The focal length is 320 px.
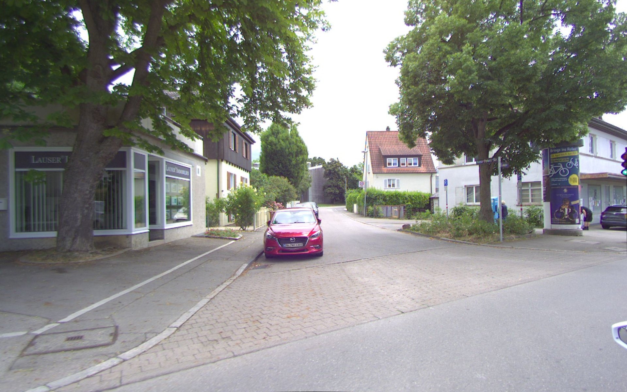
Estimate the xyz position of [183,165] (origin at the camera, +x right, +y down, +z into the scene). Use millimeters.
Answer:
(-5428, -1289, 13134)

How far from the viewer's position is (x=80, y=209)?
7.91m

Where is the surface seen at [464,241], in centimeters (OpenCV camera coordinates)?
(551, 153, 1192)

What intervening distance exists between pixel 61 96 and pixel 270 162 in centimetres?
3289

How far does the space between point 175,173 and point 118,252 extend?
173 inches

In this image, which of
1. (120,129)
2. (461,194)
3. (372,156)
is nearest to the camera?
(120,129)

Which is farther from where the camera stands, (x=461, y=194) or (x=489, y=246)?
(x=461, y=194)

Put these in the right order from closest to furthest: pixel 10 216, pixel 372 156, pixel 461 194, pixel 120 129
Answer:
pixel 120 129
pixel 10 216
pixel 461 194
pixel 372 156

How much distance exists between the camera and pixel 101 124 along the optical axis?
314 inches

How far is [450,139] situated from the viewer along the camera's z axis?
14.3m

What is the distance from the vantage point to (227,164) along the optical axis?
23329 mm

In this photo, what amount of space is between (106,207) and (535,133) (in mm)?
15293

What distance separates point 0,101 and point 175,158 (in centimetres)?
539

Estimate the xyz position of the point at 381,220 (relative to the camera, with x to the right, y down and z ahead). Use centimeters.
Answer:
(487, 153, 2373)

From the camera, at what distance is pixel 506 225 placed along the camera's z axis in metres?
13.1

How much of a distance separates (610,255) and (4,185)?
667 inches

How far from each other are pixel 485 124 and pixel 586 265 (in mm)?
10460

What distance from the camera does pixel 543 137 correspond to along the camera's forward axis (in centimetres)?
1206

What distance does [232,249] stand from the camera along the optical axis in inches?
410

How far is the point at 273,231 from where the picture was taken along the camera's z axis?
9.15 meters

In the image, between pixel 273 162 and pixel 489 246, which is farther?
pixel 273 162

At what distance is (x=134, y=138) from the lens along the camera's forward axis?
9550mm

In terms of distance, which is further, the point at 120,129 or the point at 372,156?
the point at 372,156
